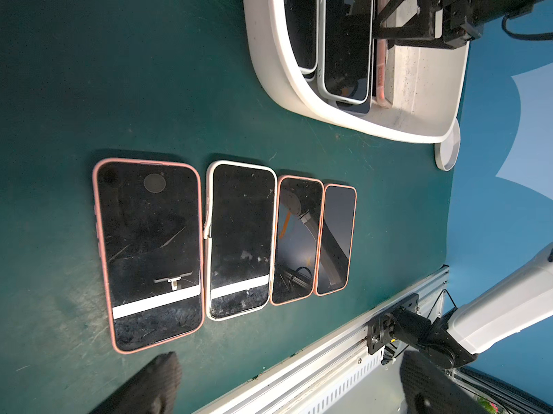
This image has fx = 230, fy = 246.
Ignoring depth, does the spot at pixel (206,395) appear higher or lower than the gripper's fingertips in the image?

lower

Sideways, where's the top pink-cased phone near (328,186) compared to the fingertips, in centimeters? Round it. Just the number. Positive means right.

5

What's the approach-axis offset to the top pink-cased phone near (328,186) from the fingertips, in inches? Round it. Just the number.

9

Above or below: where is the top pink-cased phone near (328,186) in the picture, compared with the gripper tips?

above

